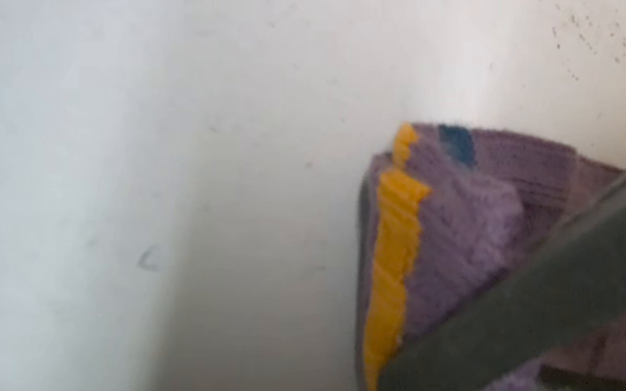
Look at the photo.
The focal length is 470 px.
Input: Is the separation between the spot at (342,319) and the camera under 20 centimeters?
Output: Yes
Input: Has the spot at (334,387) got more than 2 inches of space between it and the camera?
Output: Yes
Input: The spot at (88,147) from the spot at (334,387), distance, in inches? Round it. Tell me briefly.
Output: Going straight from the spot at (88,147) to the spot at (334,387) covers 2 inches.
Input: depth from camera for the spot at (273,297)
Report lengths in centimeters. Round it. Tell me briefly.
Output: The spot at (273,297) lies at roughly 8 centimeters from the camera.
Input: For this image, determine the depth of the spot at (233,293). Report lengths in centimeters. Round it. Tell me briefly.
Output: Measured from the camera, the spot at (233,293) is 8 centimeters away.
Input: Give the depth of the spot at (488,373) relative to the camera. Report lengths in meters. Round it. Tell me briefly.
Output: Measured from the camera, the spot at (488,373) is 0.06 meters away.
